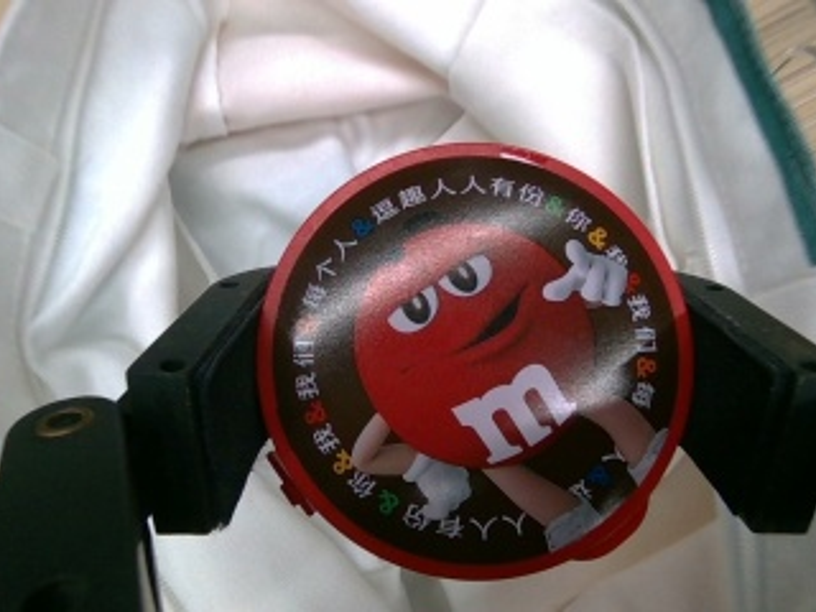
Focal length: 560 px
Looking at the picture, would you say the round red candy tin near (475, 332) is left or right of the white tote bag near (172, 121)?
Right

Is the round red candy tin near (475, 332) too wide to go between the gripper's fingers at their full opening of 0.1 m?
No

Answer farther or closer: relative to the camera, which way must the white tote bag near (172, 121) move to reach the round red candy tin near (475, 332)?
Closer

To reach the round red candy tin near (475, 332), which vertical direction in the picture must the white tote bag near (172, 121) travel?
Down

